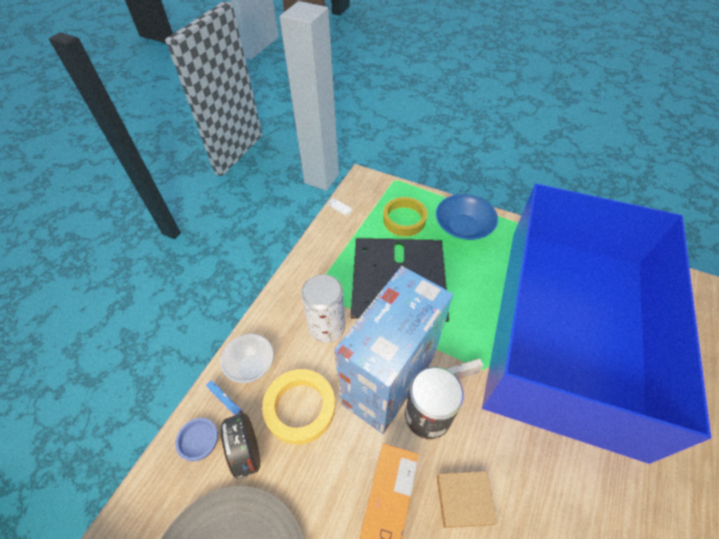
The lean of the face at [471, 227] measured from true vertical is 88°.
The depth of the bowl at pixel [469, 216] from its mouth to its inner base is 2.8 centimeters.
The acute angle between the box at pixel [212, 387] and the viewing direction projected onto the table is 49°.
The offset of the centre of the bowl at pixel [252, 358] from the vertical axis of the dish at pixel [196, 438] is 13.7 centimeters.
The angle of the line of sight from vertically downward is 36°.
